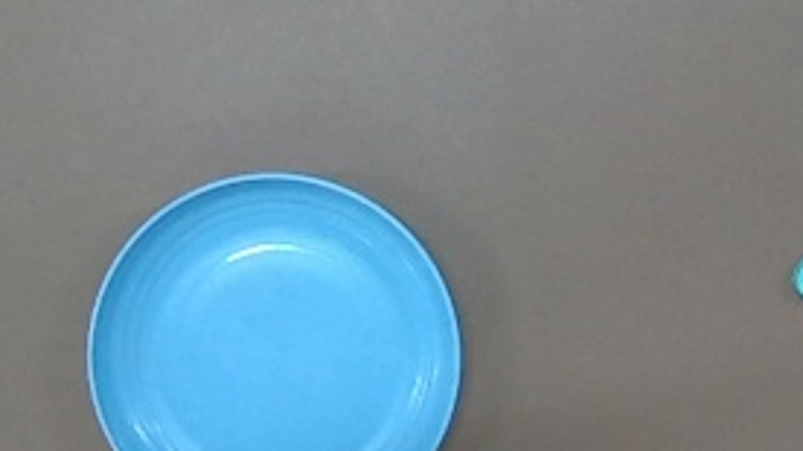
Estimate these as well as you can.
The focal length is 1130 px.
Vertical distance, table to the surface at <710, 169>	0.0 cm.
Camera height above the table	61.7 cm.
